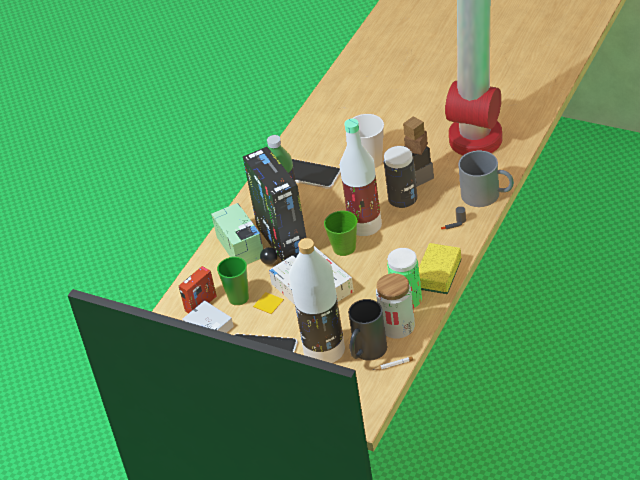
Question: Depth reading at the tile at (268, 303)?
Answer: Measured from the camera, the tile at (268, 303) is 3.42 metres away.

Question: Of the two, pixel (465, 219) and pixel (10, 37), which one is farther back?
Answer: Of the pair pixel (465, 219) and pixel (10, 37), the one farther out is pixel (10, 37).

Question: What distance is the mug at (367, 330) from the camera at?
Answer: The mug at (367, 330) has a depth from the camera of 3.21 metres.

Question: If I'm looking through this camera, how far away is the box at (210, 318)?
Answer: The range from the camera to the box at (210, 318) is 3.37 metres.

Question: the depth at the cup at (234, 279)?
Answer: The cup at (234, 279) is at a depth of 3.37 metres.

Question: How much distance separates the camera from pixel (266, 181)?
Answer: The image puts pixel (266, 181) at a depth of 3.39 metres.

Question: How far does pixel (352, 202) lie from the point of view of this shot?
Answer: The range from the camera to pixel (352, 202) is 3.48 metres.

